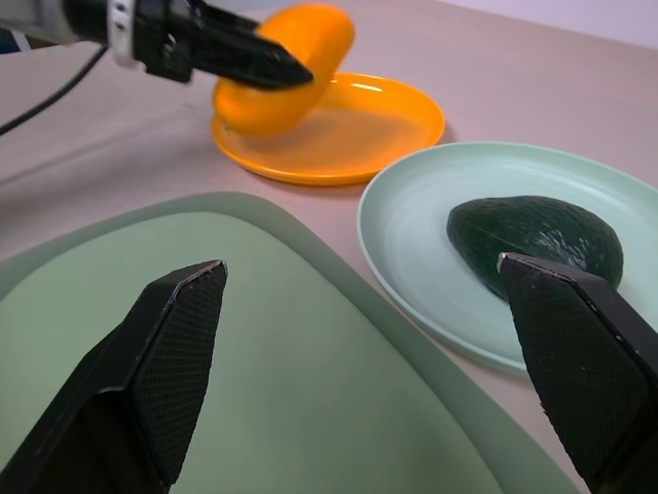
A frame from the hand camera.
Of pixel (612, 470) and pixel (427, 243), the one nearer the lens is pixel (612, 470).
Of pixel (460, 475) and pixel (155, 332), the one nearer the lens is pixel (155, 332).
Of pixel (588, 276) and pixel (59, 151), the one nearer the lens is pixel (588, 276).
